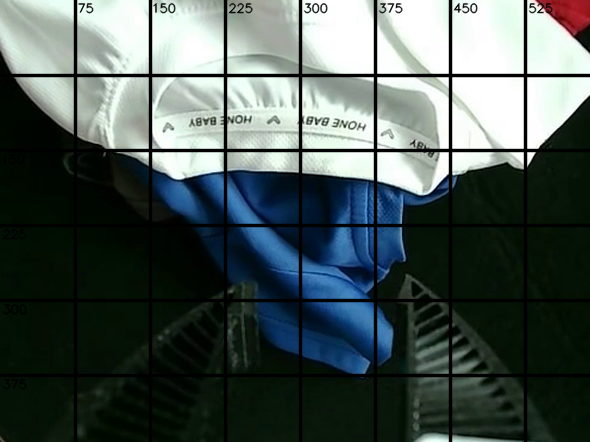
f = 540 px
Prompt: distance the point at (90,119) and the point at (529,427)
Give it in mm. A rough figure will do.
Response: 156 millimeters

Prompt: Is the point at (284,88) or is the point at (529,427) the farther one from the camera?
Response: The point at (284,88)

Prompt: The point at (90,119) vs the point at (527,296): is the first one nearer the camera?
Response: Yep

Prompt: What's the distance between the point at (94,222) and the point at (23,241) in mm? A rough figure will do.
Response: 44 millimeters

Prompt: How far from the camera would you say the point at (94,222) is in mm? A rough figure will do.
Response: 307 millimeters

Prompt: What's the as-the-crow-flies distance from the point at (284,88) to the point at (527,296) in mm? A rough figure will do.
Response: 191 millimeters

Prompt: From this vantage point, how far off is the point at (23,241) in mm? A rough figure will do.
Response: 312 millimeters

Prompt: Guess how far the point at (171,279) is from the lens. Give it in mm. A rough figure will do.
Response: 303 millimeters

